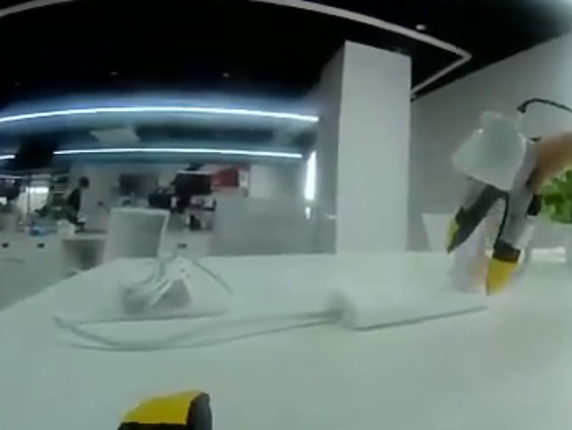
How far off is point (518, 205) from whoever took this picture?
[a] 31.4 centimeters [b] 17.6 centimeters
a
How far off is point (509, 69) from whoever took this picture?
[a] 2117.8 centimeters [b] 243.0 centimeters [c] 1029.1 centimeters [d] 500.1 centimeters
b
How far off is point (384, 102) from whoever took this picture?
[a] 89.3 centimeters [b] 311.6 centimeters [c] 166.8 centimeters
b
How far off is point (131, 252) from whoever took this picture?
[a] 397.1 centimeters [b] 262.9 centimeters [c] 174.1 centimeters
c
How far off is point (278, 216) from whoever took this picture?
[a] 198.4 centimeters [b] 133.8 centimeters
b
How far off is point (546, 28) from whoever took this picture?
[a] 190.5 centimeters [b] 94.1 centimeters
a
